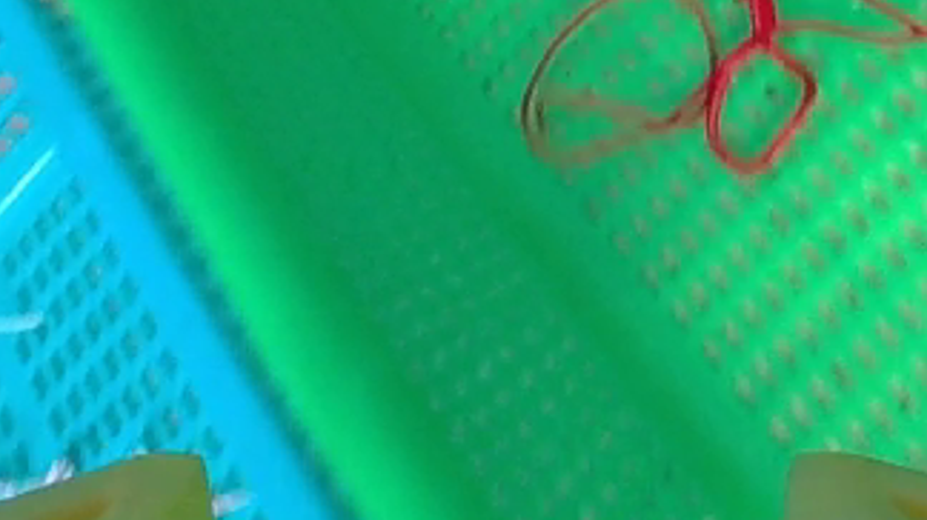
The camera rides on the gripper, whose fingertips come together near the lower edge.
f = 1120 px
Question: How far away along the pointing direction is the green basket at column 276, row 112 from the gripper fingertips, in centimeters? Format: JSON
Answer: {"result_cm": 16.1}

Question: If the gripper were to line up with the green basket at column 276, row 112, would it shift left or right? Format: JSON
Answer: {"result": "left"}

